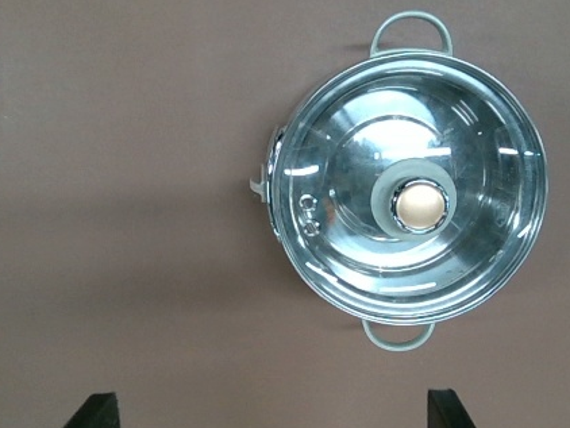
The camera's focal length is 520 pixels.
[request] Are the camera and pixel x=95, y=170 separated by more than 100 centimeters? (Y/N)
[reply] N
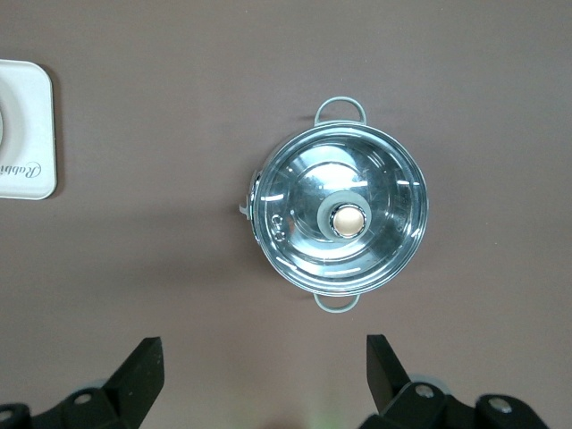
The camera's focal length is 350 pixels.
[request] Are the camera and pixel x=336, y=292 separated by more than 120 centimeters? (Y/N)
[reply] N
